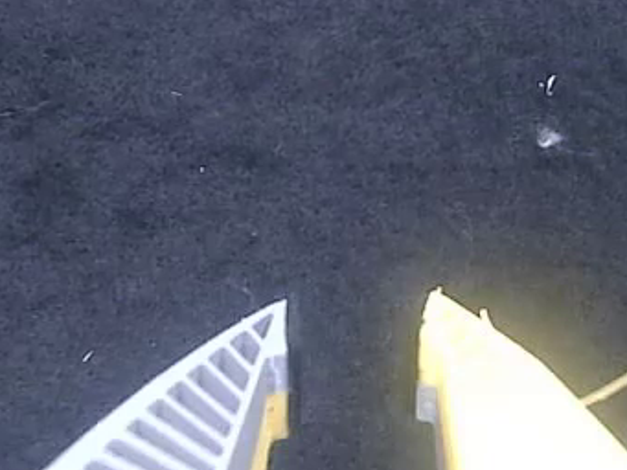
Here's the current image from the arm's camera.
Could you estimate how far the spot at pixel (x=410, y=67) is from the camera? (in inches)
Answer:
8.8
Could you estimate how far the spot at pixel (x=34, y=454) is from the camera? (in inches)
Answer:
6.6
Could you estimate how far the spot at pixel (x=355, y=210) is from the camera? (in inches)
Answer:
8.1
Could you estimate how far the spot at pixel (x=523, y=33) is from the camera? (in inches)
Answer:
9.4
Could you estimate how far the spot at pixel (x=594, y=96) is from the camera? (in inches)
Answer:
9.4
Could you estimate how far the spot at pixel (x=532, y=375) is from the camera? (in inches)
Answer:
4.6
